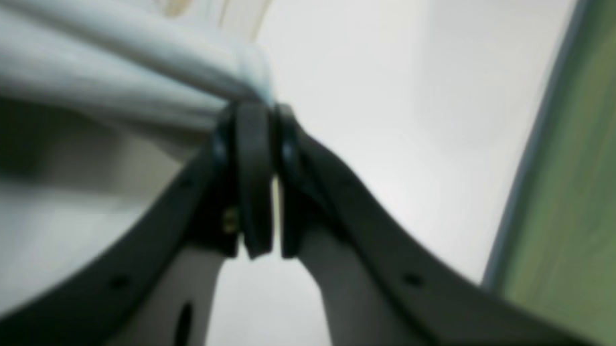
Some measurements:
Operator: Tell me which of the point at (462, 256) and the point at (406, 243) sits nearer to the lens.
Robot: the point at (406, 243)
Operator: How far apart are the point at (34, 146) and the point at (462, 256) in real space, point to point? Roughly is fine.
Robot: 250 mm
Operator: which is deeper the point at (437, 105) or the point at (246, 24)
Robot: the point at (437, 105)
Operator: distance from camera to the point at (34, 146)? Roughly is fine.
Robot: 167 mm
